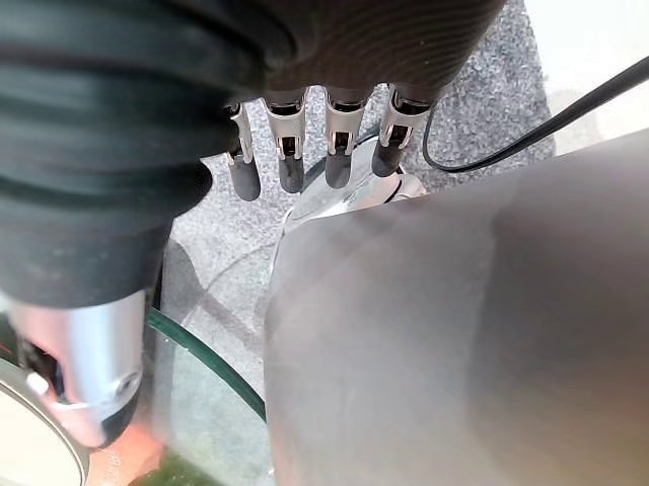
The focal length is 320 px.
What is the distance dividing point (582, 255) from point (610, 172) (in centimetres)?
3.3

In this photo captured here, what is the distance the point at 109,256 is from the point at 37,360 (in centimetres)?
5.5

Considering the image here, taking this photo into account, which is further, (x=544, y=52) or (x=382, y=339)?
(x=544, y=52)

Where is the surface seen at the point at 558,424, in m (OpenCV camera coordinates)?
(0.051, 0.033, 0.064)

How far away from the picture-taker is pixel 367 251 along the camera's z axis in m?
0.13

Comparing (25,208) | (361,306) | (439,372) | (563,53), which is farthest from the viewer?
(563,53)

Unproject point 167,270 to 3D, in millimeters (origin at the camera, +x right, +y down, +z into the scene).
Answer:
(-284, 22, 648)

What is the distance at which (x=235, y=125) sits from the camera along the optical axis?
6.4cm

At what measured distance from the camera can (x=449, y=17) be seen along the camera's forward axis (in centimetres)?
6.5

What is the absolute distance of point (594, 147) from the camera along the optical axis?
4.30 inches

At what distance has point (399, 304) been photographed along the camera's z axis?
103 mm

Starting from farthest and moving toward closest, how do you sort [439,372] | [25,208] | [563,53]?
[563,53]
[439,372]
[25,208]

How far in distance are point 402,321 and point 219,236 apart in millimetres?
546

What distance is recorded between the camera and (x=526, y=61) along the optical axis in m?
0.49

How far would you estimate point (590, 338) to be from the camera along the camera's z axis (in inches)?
2.74

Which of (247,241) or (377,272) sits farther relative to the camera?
(247,241)

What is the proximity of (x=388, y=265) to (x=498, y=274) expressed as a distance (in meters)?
0.04

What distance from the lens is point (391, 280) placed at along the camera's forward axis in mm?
113

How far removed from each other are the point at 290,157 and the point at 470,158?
51.0cm

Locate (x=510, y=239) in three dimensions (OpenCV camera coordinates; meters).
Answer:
(0.064, -0.007, 0.101)

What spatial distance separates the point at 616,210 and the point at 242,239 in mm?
555

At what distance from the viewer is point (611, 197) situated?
0.09 m

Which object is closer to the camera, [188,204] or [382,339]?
[188,204]
